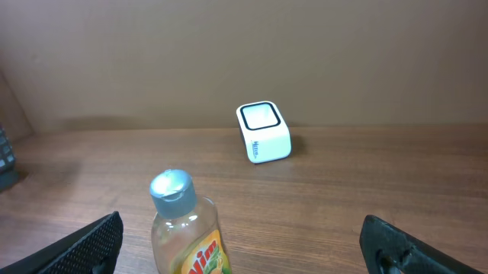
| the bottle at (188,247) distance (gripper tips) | 0.11 m |
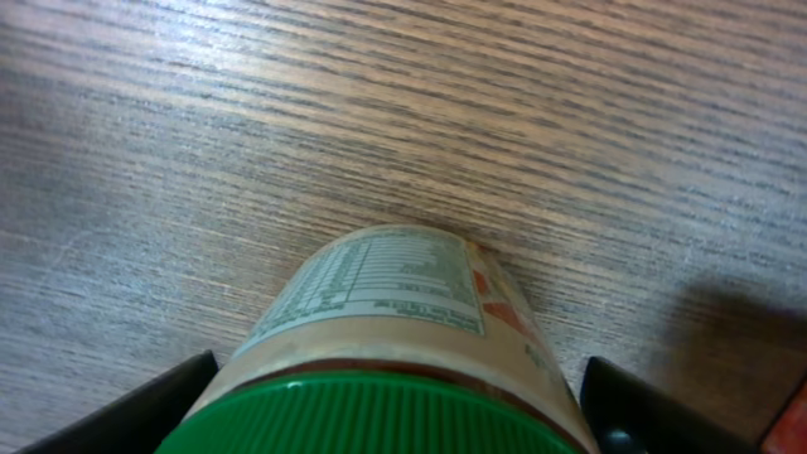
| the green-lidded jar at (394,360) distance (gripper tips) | 0.04 m |
